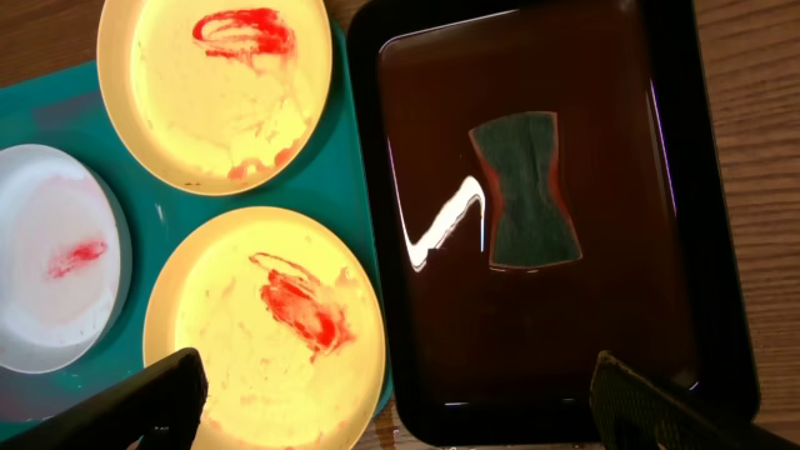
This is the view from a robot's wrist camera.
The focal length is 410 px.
(1) If the gripper were to line up with the grey-green sponge at (528,191), would it shift left or right? Tell me briefly.
Solution: Right, no doubt.
(2) Looking down the gripper's axis, how far ahead of the tips is the grey-green sponge at (528,191) (mm)? A rough figure will do. Tell me briefly.
Solution: The grey-green sponge at (528,191): 172 millimeters.
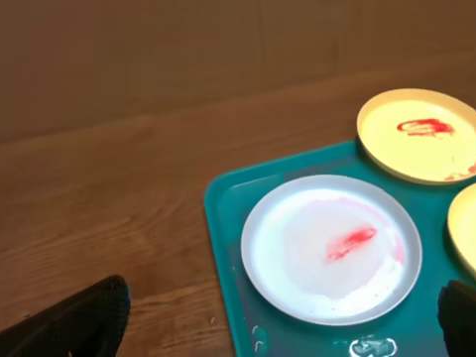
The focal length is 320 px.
(3) If the gripper were to line up with the white plate at (332,249), would it shift left or right? Tell me briefly.
Solution: Right, no doubt.
(4) Looking down the gripper's axis, how far ahead of the tips is the white plate at (332,249) (mm)? A rough figure will do. Tell me briefly.
Solution: The white plate at (332,249): 207 millimeters.
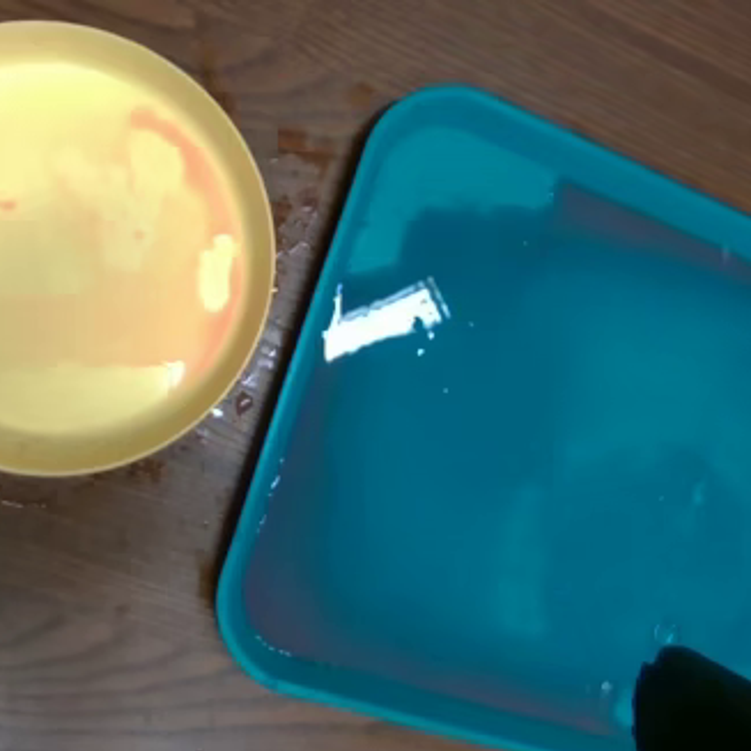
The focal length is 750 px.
(5) If the gripper were to line up with the turquoise tray at (623,485), would it shift left or right? Tell me briefly.
Solution: Right, no doubt.
(6) Looking down the gripper's axis, how far ahead of the tips is the turquoise tray at (623,485) (mm)? A rough figure will do. Tell me briefly.
Solution: The turquoise tray at (623,485): 273 millimeters.
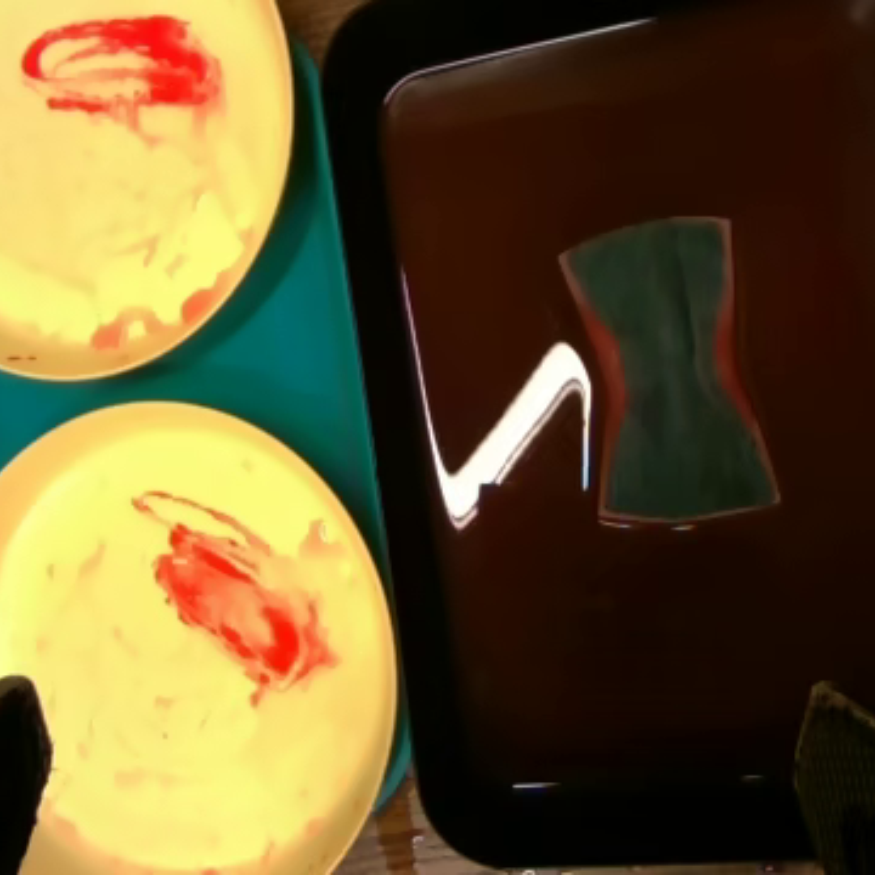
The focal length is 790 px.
(7) If the gripper were to line up with the grey-green sponge at (681,368), would it shift left or right? Tell me briefly.
Solution: Right, no doubt.
(8) Looking down the gripper's axis, how far ahead of the tips is the grey-green sponge at (681,368) (mm)? A rough figure will do. Tell me briefly.
Solution: The grey-green sponge at (681,368): 172 millimeters.
